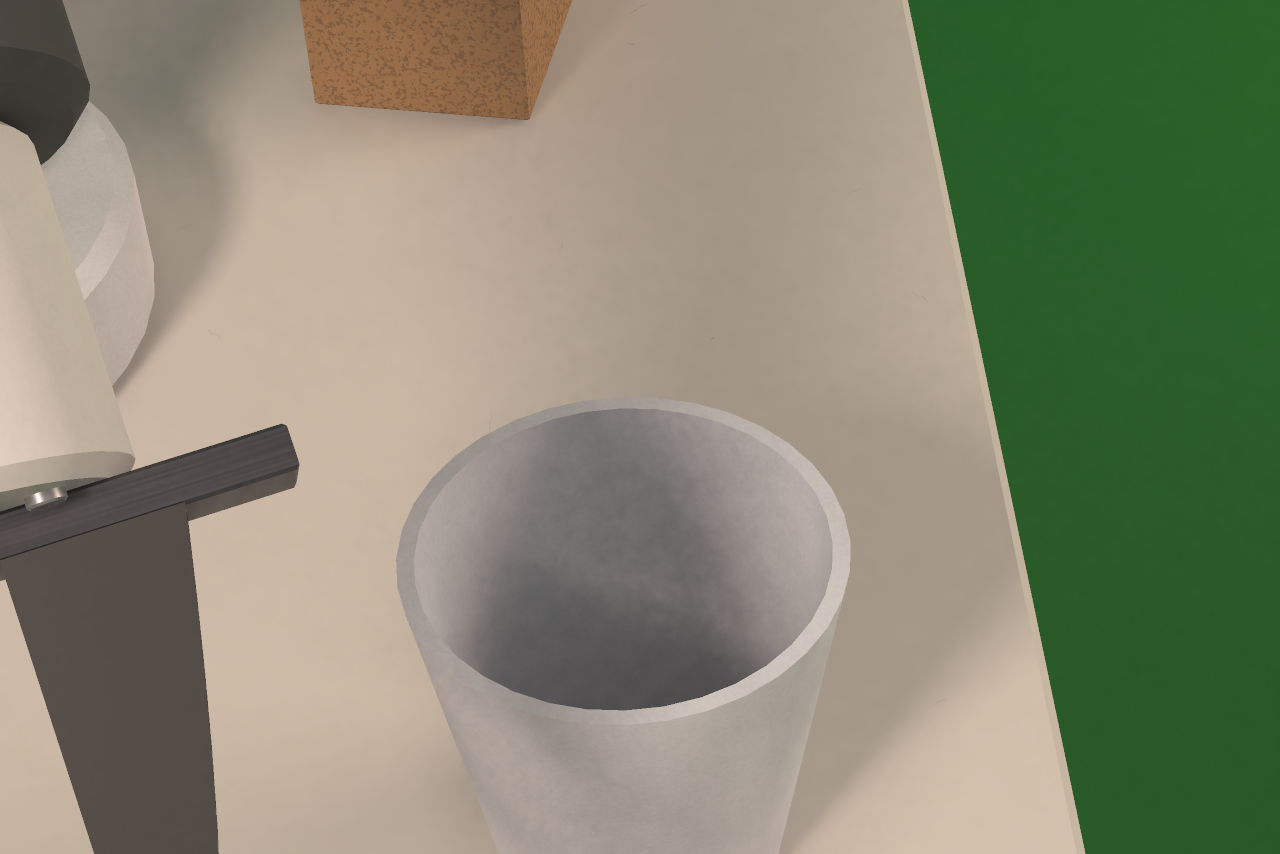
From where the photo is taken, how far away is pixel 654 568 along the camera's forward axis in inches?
18.38

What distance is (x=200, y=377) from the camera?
1.875 ft

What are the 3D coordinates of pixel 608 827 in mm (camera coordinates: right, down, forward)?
(-5, 67, 420)

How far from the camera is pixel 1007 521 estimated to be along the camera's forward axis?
52.8 centimetres

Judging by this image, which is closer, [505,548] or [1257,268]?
[505,548]

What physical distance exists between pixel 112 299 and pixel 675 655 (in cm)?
16.3

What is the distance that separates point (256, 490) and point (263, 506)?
0.230 m

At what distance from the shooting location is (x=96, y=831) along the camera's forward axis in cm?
29.7

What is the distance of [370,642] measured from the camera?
1.673ft

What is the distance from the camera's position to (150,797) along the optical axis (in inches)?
11.73

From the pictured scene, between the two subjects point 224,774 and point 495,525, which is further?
point 224,774

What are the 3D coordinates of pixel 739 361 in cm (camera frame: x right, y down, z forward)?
(2.3, -1.5, 56.8)

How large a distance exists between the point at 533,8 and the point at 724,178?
66 millimetres

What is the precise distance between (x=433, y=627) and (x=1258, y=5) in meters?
1.455

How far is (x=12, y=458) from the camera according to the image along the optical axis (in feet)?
0.937

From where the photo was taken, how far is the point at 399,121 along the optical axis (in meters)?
0.641

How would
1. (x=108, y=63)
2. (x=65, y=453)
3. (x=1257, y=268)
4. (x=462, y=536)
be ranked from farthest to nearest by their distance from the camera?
1. (x=1257, y=268)
2. (x=108, y=63)
3. (x=462, y=536)
4. (x=65, y=453)

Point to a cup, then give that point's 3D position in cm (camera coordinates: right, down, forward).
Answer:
(627,615), at (-0.2, 3.6, 47.3)
